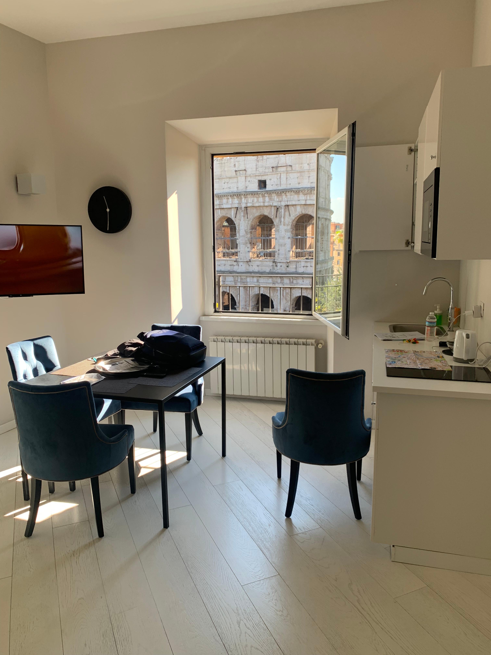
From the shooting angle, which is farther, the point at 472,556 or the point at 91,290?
the point at 91,290

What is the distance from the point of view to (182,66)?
3.82 metres

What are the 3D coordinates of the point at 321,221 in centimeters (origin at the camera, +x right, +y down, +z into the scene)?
(63, -88, 387)

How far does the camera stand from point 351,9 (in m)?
3.42

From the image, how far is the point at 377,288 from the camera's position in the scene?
11.9 feet

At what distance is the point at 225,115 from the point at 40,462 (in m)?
2.95

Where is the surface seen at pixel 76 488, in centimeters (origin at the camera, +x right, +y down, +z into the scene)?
(-106, 101, 292)

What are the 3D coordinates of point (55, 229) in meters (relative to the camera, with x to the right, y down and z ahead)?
(-1.43, -0.74, 3.51)

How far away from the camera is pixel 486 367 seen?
2326 millimetres

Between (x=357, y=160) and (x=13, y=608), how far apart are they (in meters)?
3.38

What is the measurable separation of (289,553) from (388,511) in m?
0.52

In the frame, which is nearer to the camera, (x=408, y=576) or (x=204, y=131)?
(x=408, y=576)

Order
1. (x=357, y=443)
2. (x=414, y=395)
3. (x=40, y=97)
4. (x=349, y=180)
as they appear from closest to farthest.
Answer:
1. (x=414, y=395)
2. (x=357, y=443)
3. (x=349, y=180)
4. (x=40, y=97)

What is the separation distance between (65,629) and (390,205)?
3163 mm

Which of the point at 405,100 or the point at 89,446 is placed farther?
the point at 405,100

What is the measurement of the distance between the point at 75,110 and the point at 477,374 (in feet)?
12.7

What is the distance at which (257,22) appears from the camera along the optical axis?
11.9ft

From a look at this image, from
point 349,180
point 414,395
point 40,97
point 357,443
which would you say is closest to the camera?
point 414,395

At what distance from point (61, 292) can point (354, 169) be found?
2358 millimetres

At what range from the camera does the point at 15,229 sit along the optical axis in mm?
3332

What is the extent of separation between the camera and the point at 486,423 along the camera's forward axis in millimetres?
1984

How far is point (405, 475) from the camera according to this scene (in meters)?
2.10

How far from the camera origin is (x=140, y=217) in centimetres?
412
